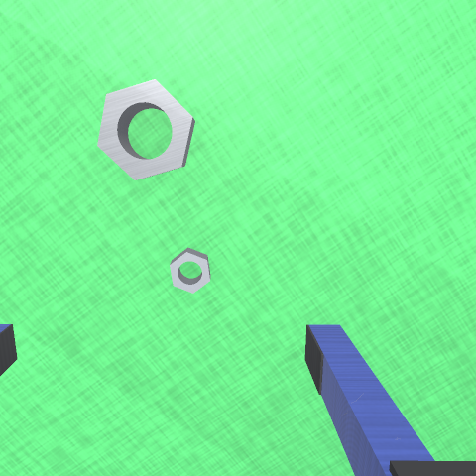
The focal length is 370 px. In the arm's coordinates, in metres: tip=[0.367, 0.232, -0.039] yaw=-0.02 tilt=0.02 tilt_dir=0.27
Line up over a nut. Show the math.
Nut: at (185, 281)
Spot straight below the gripper: (174, 294)
Offset right in the picture ≈ 0.007 m
Offset up in the picture ≈ 0.008 m
Picture right, in the arm's axes = (cos(yaw), sin(yaw)) = (cos(-0.02), sin(-0.02)) = (1.000, -0.020)
Picture up, in the arm's axes = (-sin(yaw), cos(yaw)) = (0.020, 1.000)
Move = offset right × picture right + offset up × picture up = 0.007 × (1.000, -0.020) + 0.008 × (0.020, 1.000) = (0.007, 0.008) m
New position = tip + move = (0.367, 0.232) + (0.007, 0.008) = (0.374, 0.240) m
Length of the move = √(0.007² + 0.008²) = 0.011 m
Lined up before the move (within 0.02 m)? 0.011 < 0.02, so yes
